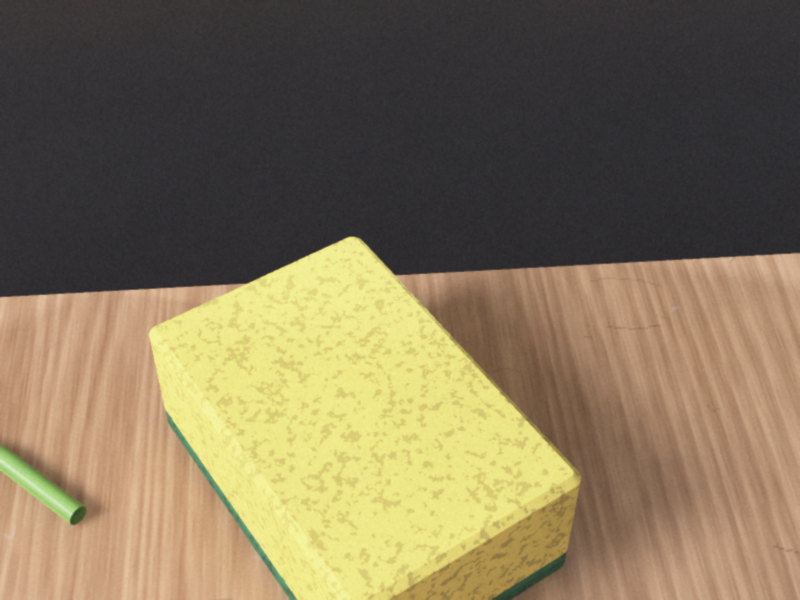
### Say which is nearer to the lens: the spot at (595, 412) or the sponge at (362, 439).
A) the spot at (595, 412) B) the sponge at (362, 439)
B)

### How far away from the viewer does the spot at (178, 352) sit?
A) 21 cm B) 32 cm
B)

### Are the camera and the spot at (357, 524) less than 60 cm apart?
A) No B) Yes
B)

### Is the spot at (267, 127) set back farther from the camera than the spot at (275, 383)?
A) No B) Yes
B)

### Tell me the distance from the camera to the spot at (585, 553).
A) 129 cm B) 33 cm C) 65 cm
B)

### I'd like to know the distance between the spot at (267, 127) and the sponge at (362, 439).
A) 4 cm B) 6 cm C) 11 cm D) 19 cm
D)

### Where along the depth axis is the spot at (392, 570), counting from the camera?
A) 70 cm B) 110 cm C) 44 cm D) 28 cm
D)

